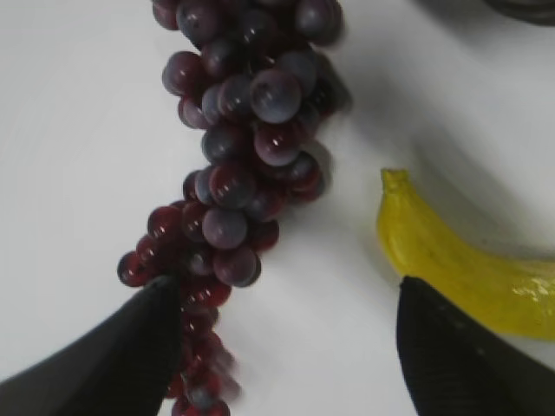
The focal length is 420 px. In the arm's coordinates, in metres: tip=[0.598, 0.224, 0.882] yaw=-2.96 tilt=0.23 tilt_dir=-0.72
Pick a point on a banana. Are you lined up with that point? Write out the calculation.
Banana: at (468, 260)
Spot straight below the gripper: (314, 218)
Gap right in the image ~ 0.073 m
Gap up in the image ~ -0.009 m
Image right, in the arm's axes = (cos(yaw), sin(yaw)) = (cos(-2.96), sin(-2.96)) = (-0.984, -0.181)
Image up, in the arm's axes = (-sin(yaw), cos(yaw)) = (0.181, -0.984)
Move = gap right * image right + gap up * image up = 0.073 * (-0.984, -0.181) + (-0.009) * (0.181, -0.984) = (-0.073, -0.004) m
Target = tip + move = (0.598, 0.224) + (-0.073, -0.004) = (0.525, 0.220) m
Length of the move = sqrt((-0.073)**2 + (-0.004)**2) = 0.073 m
Lined up (within 0.02 m)? 0.073 >= 0.02, so no
